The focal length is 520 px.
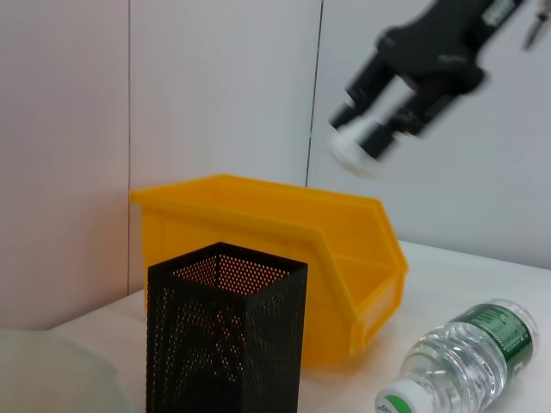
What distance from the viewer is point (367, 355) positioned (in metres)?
0.444

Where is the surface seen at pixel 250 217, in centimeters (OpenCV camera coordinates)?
(-1.4, 0.7, 39.5)

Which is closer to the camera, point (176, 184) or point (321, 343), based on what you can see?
point (321, 343)

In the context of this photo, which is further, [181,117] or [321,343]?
[181,117]

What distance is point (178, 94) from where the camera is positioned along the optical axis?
0.560 meters

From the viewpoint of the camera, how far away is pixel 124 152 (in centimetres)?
50.8

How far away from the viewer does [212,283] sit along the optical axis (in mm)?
360

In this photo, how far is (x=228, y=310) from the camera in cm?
27.7

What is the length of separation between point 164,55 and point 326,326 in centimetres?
31.9

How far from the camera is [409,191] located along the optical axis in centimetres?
79.5

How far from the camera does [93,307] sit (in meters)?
0.510

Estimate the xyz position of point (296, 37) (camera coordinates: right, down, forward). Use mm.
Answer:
(39, -247, 757)

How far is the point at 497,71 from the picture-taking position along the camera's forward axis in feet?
2.344

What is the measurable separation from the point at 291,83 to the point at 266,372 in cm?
54.4

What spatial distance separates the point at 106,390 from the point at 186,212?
0.564 feet

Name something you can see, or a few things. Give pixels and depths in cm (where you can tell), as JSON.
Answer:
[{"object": "yellow bin", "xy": [258, 218], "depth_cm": 39.2}, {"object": "white wad", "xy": [354, 148]}]

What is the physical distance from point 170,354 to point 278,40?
1.711ft

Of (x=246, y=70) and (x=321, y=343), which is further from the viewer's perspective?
(x=246, y=70)
